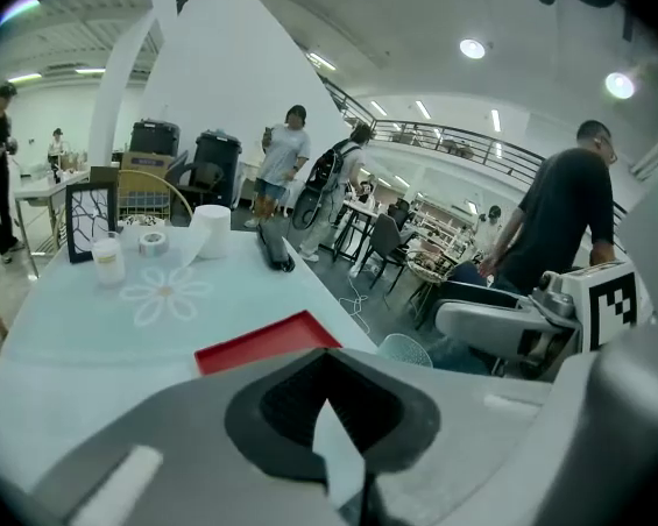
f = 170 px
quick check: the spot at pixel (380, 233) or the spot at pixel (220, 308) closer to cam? the spot at pixel (220, 308)
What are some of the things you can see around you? Tables, people, chairs, a red tray, black bins, a railing
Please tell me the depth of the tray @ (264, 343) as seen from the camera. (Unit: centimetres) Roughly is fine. 24cm
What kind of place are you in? A large, white indoor workspace
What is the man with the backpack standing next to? A person in a light T-shirt and shorts
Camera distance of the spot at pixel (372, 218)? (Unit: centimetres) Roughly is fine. 221cm
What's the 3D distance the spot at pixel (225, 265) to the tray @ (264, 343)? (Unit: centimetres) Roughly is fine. 21cm
